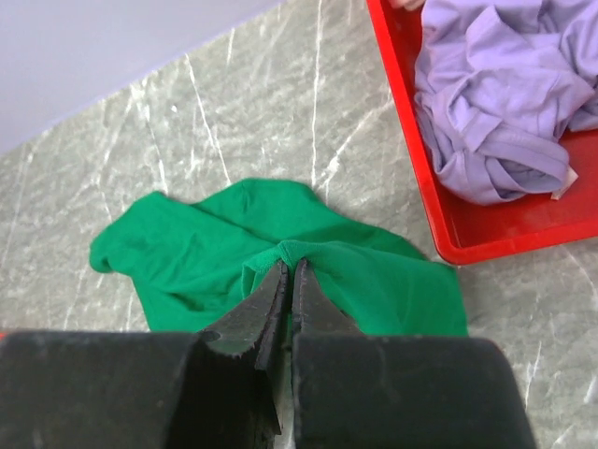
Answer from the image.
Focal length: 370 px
- I wonder if the point at (543, 209) is further away from the camera than the point at (235, 152).
A) Yes B) No
- B
- Which is closer to where the photo was taken from, the point at (114, 90) or the point at (443, 378)?
A) the point at (443, 378) B) the point at (114, 90)
- A
- Roughly how far is the point at (514, 199) from the point at (115, 54) in the actual scene?
A) 120cm B) 60cm
- B
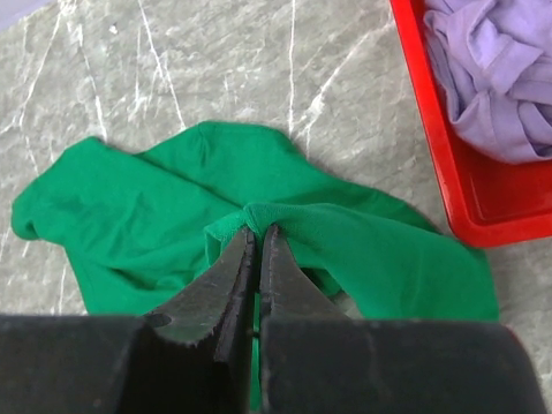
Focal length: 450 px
- I wonder if the point at (118, 301) is further away from the camera than the point at (19, 178).
A) Yes B) No
- B
- Which is closer to where the photo was taken from, the point at (407, 405) or the point at (165, 45)?
A) the point at (407, 405) B) the point at (165, 45)
- A
- Roughly how far is the point at (454, 133) from the point at (120, 82) in the actual scene?
A) 144cm B) 39cm C) 275cm D) 75cm
- B
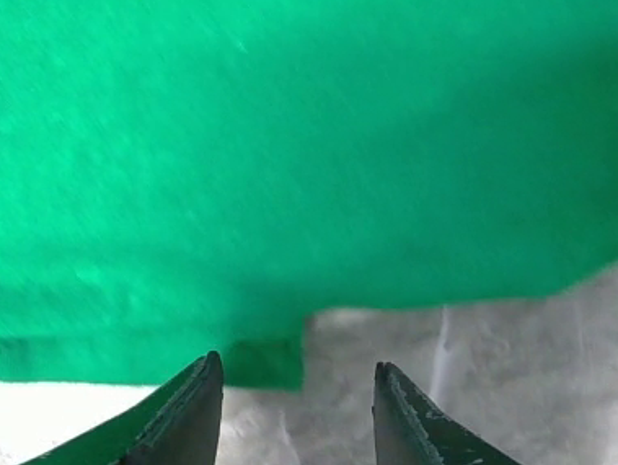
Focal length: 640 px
- Roughly how far is the point at (579, 317) from the point at (595, 105) in the actual scene?
A) 5cm B) 3cm C) 2cm
- A
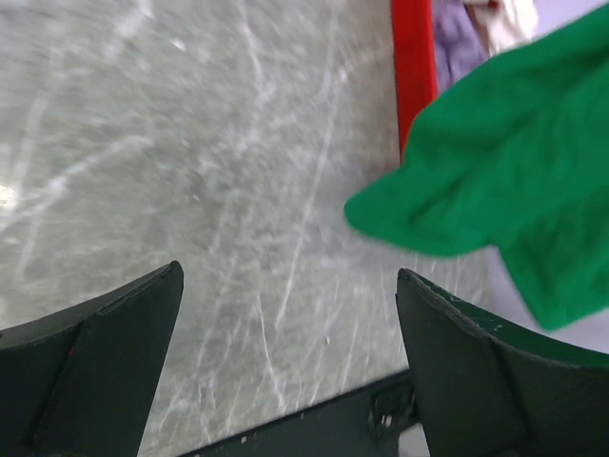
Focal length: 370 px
- Roughly how far is the point at (363, 434) from the point at (130, 367) in the actual scene?
A) 151cm B) 266cm C) 85cm D) 48cm
- D
